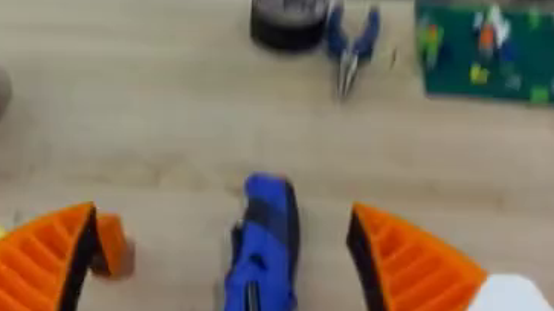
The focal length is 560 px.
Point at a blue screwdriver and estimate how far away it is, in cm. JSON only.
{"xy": [258, 285], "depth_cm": 41.5}
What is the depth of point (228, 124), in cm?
56.3
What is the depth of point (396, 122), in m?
0.565
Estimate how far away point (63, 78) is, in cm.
60.1
